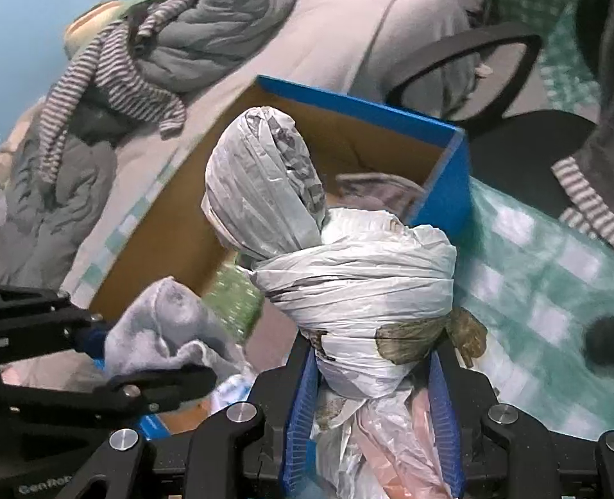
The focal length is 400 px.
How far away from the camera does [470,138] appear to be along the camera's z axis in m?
0.614

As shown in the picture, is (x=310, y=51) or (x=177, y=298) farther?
(x=310, y=51)

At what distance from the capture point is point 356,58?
0.909 metres

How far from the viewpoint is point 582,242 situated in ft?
0.900

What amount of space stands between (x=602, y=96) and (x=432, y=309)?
0.600 meters

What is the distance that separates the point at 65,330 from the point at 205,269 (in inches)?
10.22

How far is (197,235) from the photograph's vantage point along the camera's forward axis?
0.402 m

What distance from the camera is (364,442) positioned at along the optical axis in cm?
10.5

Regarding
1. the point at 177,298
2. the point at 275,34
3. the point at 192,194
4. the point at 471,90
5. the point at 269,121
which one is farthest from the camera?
the point at 471,90

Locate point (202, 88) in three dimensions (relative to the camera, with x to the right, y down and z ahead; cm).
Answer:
(-32.0, -46.5, 107.0)

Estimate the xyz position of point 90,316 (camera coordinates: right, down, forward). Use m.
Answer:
(-0.112, 0.034, 0.180)

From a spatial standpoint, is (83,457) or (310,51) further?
(310,51)

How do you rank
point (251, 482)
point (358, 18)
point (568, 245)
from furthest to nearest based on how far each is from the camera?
point (358, 18)
point (568, 245)
point (251, 482)

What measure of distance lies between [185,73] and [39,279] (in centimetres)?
73.8

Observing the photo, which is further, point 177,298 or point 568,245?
point 568,245

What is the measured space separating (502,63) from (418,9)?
1.749ft

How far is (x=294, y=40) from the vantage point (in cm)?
99.4

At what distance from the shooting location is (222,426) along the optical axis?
7.6cm

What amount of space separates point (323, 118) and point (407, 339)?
0.293 metres

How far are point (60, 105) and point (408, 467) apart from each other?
123.5cm

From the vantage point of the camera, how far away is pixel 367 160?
0.372 metres

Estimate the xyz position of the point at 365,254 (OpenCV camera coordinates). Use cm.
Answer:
(1.4, 0.1, 9.8)

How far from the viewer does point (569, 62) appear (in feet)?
3.492
